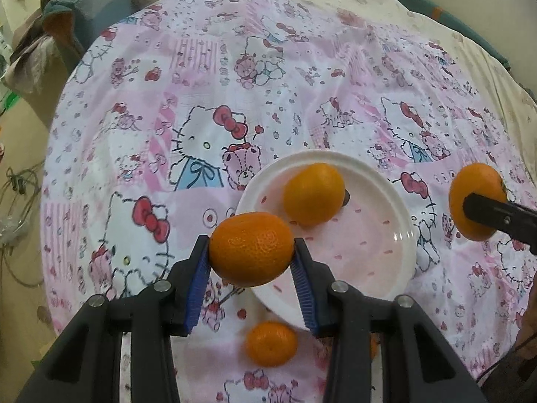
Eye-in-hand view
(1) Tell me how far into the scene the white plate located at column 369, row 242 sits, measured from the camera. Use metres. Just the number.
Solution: 0.225
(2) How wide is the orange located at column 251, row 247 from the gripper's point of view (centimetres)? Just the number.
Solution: 4.0
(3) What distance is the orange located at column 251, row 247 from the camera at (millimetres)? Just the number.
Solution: 97
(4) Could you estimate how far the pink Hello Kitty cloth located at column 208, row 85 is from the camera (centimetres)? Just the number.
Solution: 32.6
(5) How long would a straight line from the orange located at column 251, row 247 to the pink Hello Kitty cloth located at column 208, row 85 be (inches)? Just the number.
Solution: 11.8
